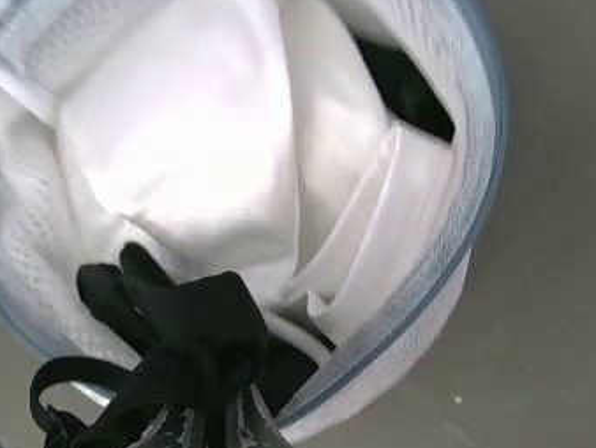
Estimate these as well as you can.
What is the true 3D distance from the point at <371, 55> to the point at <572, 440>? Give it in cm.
19.9 centimeters
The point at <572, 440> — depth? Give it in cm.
31.2 centimeters
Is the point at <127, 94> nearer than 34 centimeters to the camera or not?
Yes
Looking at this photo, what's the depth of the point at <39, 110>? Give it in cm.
21.6 centimeters
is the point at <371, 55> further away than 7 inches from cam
Yes
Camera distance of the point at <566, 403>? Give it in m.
0.312 meters
